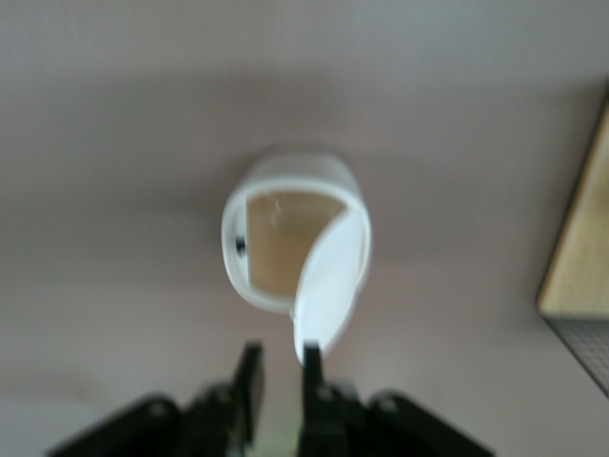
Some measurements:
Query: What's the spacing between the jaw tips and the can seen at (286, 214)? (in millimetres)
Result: 300 millimetres
